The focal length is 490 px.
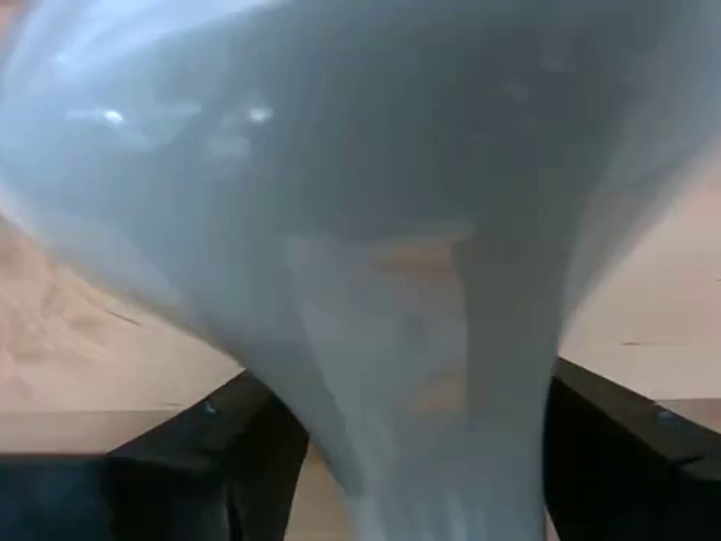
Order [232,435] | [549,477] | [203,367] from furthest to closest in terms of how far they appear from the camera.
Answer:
[203,367]
[549,477]
[232,435]

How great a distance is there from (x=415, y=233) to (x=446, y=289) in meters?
0.013

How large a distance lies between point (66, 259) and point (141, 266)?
1.8 cm

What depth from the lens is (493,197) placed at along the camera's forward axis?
0.343 feet

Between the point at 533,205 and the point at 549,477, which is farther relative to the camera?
the point at 533,205

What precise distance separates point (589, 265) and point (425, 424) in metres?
0.051

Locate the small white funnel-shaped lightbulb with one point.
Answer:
[361,211]

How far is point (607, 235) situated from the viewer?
0.110 m

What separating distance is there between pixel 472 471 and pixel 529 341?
0.029 m

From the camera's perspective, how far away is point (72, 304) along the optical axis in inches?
4.06

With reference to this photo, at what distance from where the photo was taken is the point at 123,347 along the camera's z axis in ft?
0.336

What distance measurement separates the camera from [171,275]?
102mm

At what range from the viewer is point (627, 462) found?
0.062 metres

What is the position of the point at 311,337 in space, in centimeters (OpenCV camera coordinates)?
(-1.0, 1.4, 9.9)

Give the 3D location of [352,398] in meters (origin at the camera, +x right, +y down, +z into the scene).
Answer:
(-0.002, 0.026, 0.098)

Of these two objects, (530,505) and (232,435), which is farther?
(530,505)

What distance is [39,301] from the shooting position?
0.337ft

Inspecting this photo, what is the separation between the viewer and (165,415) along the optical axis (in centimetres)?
10.1
